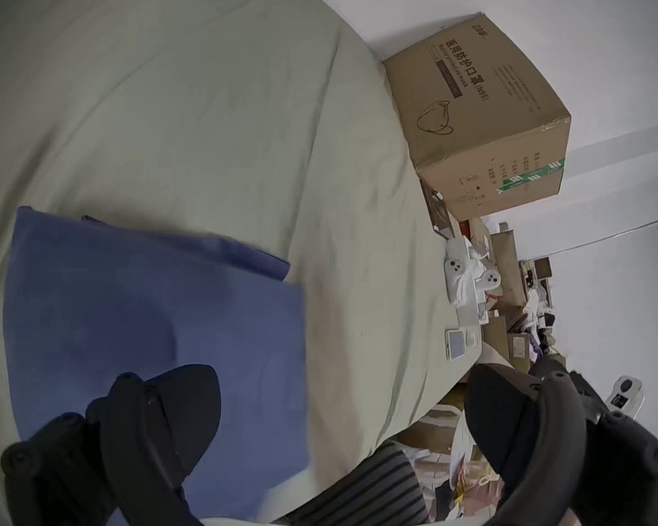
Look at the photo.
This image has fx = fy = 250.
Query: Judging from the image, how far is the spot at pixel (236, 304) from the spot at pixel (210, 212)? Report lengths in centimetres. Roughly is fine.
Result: 8 cm.
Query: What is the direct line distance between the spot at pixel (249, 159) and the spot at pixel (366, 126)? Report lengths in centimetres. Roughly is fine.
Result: 33 cm.
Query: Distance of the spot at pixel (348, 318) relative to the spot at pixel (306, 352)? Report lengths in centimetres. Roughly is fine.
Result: 8 cm.
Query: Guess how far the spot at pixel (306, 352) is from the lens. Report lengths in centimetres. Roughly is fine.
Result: 23 cm.
